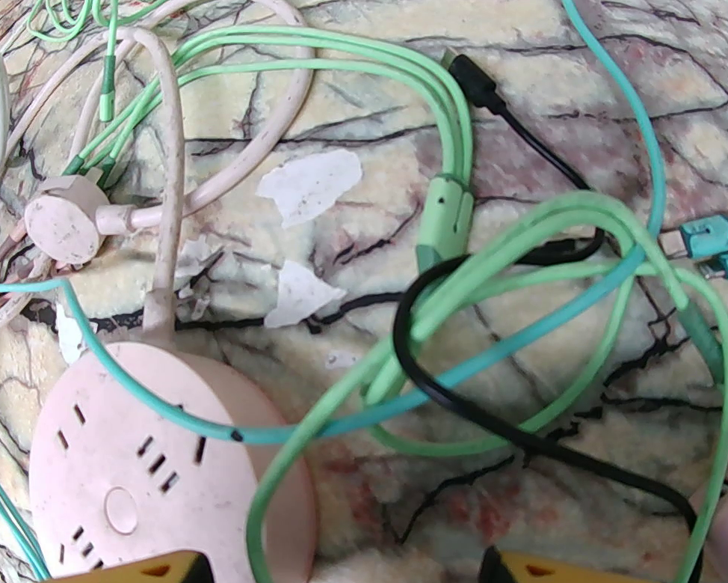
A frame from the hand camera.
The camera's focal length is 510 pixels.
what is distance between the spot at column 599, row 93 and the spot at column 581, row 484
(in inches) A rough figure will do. 4 in.
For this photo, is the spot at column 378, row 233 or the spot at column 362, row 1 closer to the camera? The spot at column 378, row 233.
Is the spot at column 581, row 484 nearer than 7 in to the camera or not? Yes.
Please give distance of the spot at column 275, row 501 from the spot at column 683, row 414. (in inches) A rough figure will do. 4 in.
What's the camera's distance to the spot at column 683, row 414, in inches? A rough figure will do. 4 in.
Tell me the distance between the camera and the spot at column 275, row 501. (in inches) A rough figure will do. 4 in.
